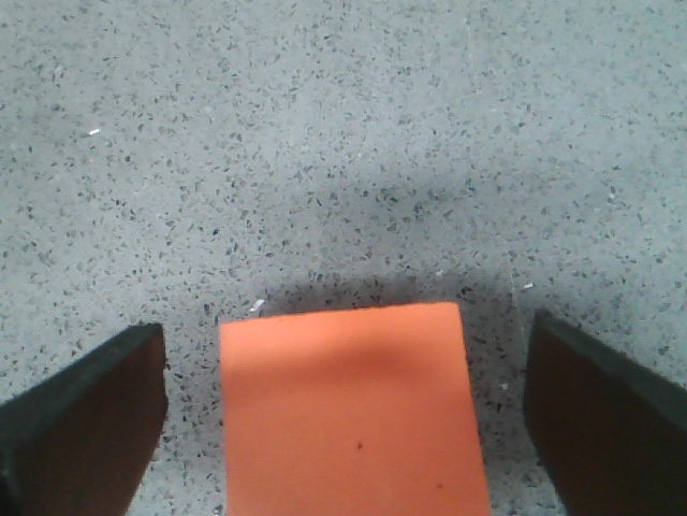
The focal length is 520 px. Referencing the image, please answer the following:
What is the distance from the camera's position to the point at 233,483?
117 mm

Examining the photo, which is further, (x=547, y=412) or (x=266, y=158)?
(x=266, y=158)

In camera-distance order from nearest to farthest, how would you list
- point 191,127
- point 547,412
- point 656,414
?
point 656,414 < point 547,412 < point 191,127

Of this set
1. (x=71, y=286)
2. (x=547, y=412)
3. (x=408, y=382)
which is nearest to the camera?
(x=547, y=412)

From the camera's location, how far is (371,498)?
0.385 feet

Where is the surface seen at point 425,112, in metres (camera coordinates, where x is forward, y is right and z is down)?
(0.216, 0.033, -0.050)

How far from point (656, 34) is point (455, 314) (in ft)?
0.594

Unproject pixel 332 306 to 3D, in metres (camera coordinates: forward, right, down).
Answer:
(0.190, -0.004, 0.026)

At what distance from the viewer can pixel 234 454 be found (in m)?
0.119

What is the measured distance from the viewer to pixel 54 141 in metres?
0.207

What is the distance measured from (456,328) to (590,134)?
128mm

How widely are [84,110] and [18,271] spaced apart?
0.221 feet

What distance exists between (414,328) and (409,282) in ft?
0.216

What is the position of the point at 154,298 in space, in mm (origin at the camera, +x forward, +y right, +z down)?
(190, -68, 23)

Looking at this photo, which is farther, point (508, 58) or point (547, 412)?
point (508, 58)

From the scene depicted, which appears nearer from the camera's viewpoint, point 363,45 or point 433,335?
point 433,335

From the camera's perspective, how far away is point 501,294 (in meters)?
0.194

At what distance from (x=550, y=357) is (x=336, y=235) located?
0.113 meters

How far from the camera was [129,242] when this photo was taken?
196mm

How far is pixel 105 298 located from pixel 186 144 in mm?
65

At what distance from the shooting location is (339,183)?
8.07 inches

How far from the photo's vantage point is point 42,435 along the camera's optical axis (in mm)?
65

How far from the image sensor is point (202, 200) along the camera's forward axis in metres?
0.201
